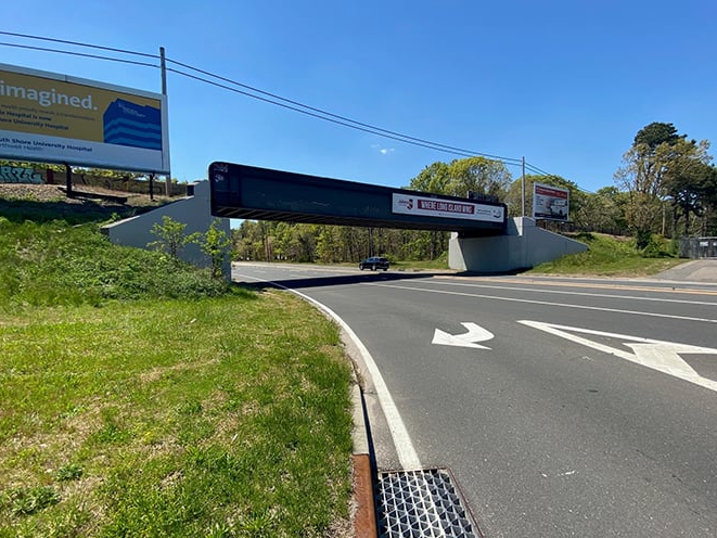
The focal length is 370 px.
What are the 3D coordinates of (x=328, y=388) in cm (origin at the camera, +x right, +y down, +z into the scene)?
(-37, 148, 457)

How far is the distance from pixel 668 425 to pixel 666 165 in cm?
4312

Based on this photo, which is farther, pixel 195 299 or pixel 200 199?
pixel 200 199

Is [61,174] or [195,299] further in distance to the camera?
[61,174]

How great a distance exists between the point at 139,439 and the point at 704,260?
36.2m

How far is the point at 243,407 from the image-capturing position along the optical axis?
389cm

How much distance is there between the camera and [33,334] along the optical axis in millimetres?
6502

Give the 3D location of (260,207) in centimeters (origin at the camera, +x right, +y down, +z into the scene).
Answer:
(-502, -314, 1921)

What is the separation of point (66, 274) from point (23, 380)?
803 cm

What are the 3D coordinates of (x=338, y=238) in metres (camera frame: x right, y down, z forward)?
(-3.27, -5.18, 62.93)

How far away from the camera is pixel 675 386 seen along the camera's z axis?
457 centimetres

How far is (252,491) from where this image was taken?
2522 millimetres

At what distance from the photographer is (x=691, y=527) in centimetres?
232

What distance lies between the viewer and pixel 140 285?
11.3 metres

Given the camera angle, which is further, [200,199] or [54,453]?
[200,199]

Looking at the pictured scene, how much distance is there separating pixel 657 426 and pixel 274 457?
366cm

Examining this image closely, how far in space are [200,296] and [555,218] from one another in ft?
109

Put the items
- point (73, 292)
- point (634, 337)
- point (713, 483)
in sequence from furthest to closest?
point (73, 292) → point (634, 337) → point (713, 483)

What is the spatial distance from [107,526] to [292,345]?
4428 millimetres

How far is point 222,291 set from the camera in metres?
13.1

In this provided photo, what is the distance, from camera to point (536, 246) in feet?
105

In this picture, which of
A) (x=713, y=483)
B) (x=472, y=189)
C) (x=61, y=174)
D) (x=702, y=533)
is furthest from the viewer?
(x=472, y=189)

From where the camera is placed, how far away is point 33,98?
1715 cm
